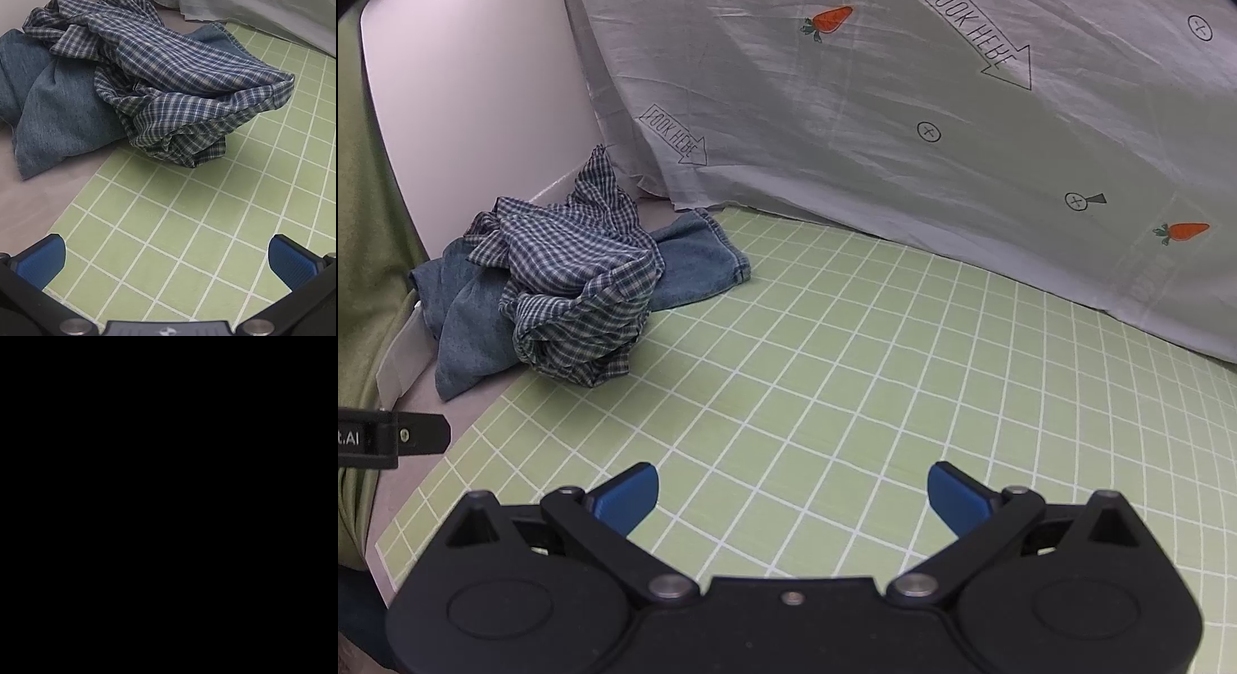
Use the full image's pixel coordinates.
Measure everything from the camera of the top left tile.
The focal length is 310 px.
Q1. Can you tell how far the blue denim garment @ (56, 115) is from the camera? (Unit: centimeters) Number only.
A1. 33.4

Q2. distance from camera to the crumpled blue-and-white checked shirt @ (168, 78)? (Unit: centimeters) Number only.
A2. 28.5

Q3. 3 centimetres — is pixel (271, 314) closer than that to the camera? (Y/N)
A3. N

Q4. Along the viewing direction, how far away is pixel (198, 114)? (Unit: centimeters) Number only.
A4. 26.6

